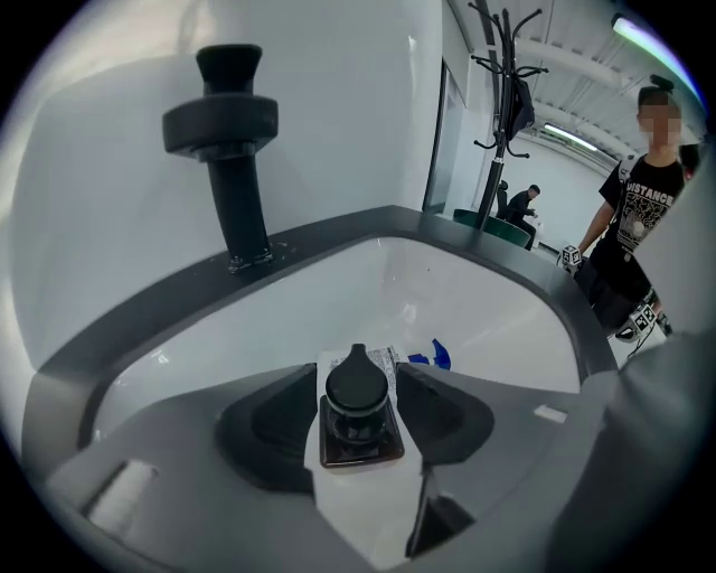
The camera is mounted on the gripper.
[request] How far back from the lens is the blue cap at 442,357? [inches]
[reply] About 8.2 in.
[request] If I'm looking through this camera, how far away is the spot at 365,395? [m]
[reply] About 0.078 m.
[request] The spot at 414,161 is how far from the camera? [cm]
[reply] About 44.8 cm.
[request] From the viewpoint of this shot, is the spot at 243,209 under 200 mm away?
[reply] Yes.
